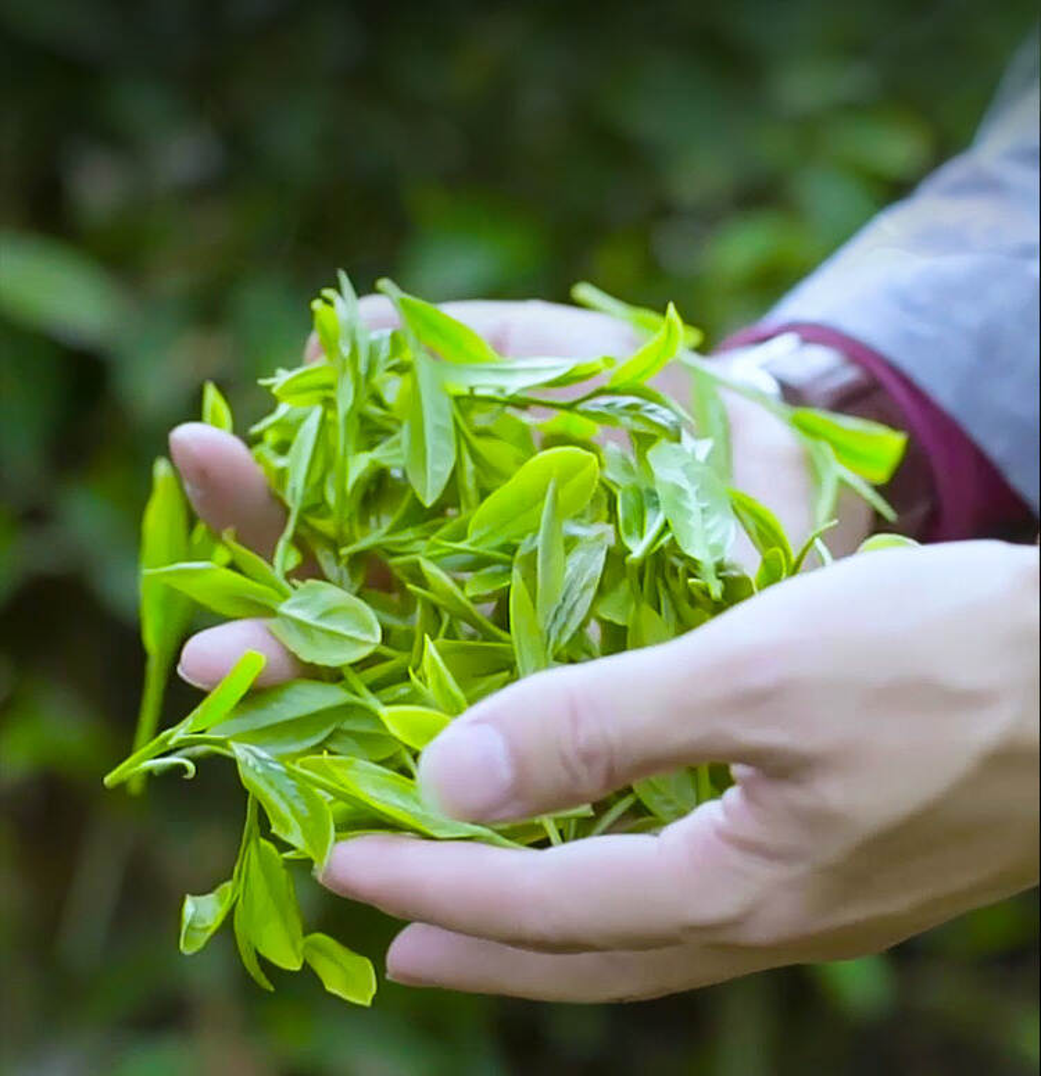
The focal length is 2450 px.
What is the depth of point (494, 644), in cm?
41.8
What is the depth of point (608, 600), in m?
0.419
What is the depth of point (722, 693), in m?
0.367
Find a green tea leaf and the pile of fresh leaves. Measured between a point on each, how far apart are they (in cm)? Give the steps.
Green tea leaf: pixel (386, 797), depth ≈ 39.5 cm
Pile of fresh leaves: pixel (450, 581), depth ≈ 42.2 cm
Offset in the image plane ≈ 3.6 cm
Depth offset = 42.2 − 39.5 = 2.7 cm
Straight-line distance = √(offset in the image plane² + depth offset²) = √(3.6² + 2.7²) = 4.5 cm
